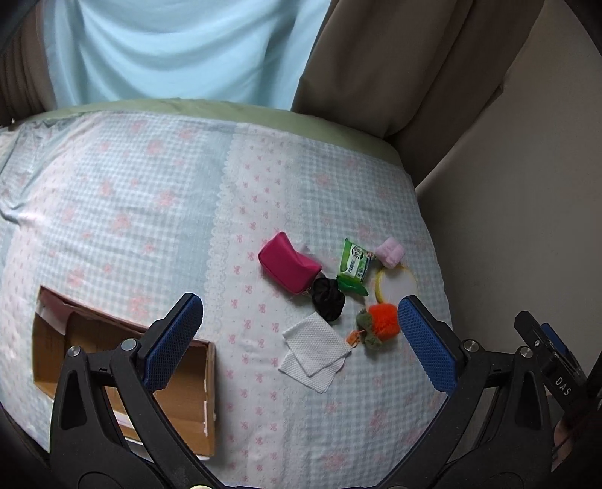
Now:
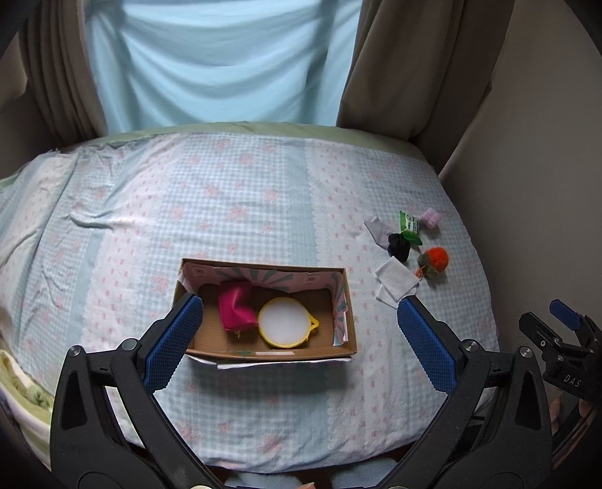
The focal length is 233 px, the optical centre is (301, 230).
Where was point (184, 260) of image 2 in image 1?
[43, 287]
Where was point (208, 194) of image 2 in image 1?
[101, 193]
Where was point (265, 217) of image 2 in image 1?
[149, 232]
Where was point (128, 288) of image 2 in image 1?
[22, 297]
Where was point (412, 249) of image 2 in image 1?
[351, 301]
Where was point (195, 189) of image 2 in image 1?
[92, 184]
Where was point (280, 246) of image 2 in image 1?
[158, 276]
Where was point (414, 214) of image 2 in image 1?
[367, 245]
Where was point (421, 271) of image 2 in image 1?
[359, 335]
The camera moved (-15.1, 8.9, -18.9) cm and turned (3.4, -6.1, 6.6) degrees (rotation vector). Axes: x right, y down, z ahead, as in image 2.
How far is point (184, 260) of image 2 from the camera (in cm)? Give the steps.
In image 1: (43, 287)
Lens distortion: too large to triangulate
Depth ≈ 39.7 cm
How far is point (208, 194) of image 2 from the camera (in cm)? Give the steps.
In image 1: (101, 193)
Lens distortion: too large to triangulate
Depth ≈ 60.5 cm
